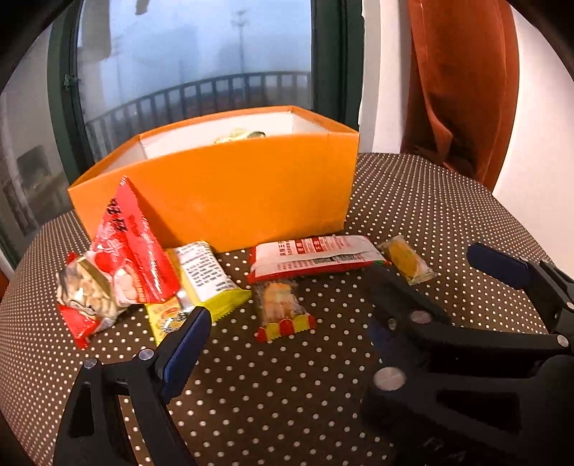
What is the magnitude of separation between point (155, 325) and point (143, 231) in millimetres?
73

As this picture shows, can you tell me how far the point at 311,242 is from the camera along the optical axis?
0.223 metres

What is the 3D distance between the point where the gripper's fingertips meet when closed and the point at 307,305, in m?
0.054

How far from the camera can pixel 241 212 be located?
0.198 m

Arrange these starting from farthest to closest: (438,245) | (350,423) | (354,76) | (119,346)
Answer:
(354,76), (438,245), (119,346), (350,423)

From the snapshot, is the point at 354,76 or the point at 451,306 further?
the point at 354,76

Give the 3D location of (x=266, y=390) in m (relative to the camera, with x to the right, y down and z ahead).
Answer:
(-0.017, 0.096, 0.128)

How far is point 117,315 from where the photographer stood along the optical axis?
14.4 cm

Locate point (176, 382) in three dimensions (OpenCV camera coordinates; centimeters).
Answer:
(-4.3, 5.0, 6.3)

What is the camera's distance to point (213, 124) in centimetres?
32.2

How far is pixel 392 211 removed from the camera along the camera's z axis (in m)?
0.287

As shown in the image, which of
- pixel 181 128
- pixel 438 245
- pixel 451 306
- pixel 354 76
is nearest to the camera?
pixel 451 306

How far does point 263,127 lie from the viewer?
349 mm

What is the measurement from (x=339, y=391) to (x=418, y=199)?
319 millimetres

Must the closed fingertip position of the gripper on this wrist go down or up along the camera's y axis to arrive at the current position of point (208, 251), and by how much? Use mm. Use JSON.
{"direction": "up", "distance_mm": 33}

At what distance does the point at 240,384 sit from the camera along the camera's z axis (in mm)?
130

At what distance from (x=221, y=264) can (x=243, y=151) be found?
0.113m

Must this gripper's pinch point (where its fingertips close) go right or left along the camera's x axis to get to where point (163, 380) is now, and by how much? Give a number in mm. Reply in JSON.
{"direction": "left", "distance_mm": 44}

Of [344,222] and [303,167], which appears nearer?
[303,167]

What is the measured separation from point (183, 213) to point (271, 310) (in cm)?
11.5

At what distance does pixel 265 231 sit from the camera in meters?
0.222

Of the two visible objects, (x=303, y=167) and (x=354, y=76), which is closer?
(x=303, y=167)

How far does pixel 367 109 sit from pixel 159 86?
1.776 meters

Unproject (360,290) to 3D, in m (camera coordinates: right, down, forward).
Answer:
(0.063, 0.037, 0.191)

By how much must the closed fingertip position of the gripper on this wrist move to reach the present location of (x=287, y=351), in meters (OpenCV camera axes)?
(-0.002, 0.040, 0.020)

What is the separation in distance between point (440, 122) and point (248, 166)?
498mm

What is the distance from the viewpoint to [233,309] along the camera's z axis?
17.5 cm
